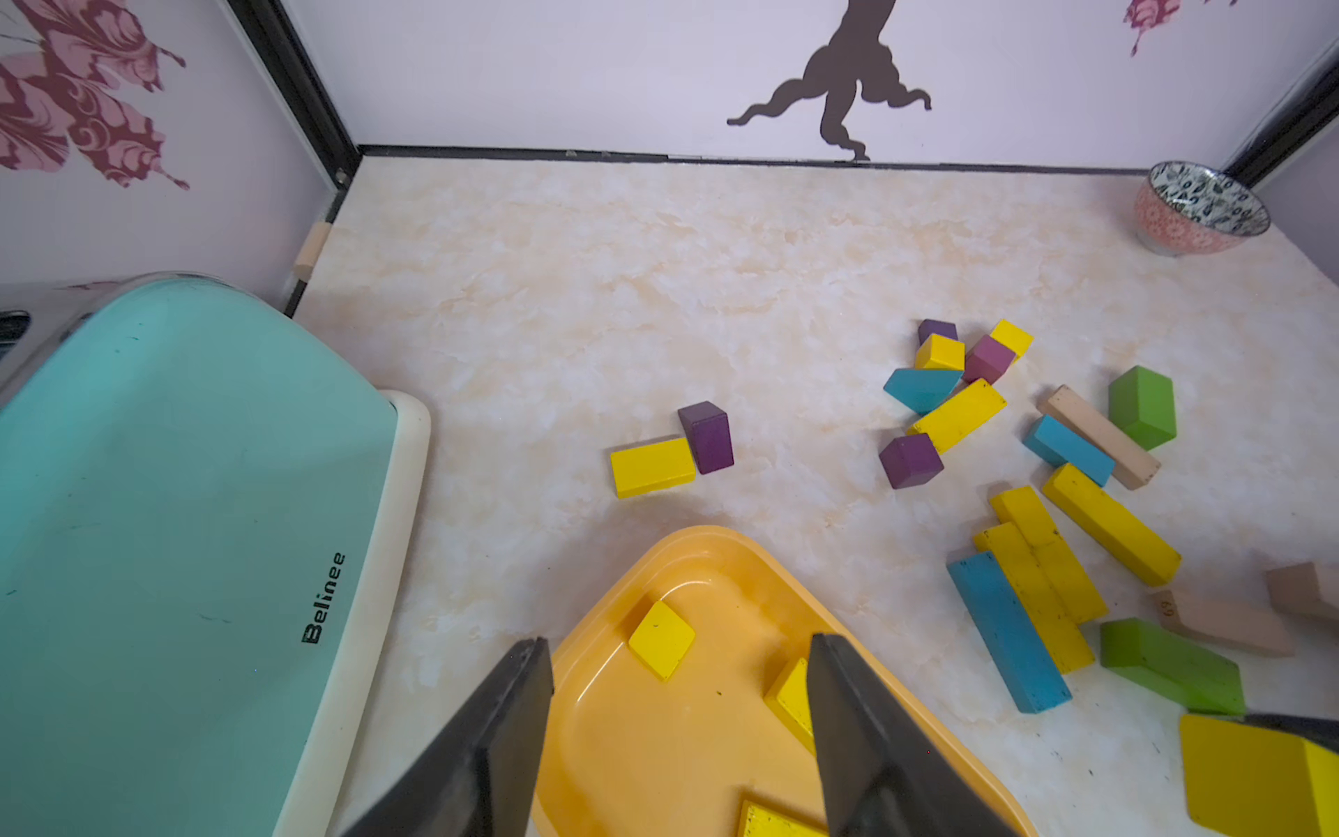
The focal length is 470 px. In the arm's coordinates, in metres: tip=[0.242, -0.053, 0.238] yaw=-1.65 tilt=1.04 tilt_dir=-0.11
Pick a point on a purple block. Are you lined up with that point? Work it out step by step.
Purple block: pixel (706, 436)
Where the gripper would land, going straight down: (658, 704)
Error right in the image ≈ 0.033 m
Error up in the image ≈ 0.163 m
Image right, in the arm's axes = (cos(yaw), sin(yaw)) = (cos(-1.65), sin(-1.65)) = (-0.079, -0.997)
Image up, in the arm's axes = (-sin(yaw), cos(yaw)) = (0.997, -0.079)
Move = error right × image right + error up × image up = 0.033 × (-0.079, -0.997) + 0.163 × (0.997, -0.079) = (0.160, -0.046) m
New position = tip + move = (0.242, -0.053) + (0.160, -0.046) = (0.402, -0.099) m
Distance to move = √(0.160² + (-0.046)²) = 0.166 m
Lined up (within 0.02 m)? 0.166 ≥ 0.02, so no
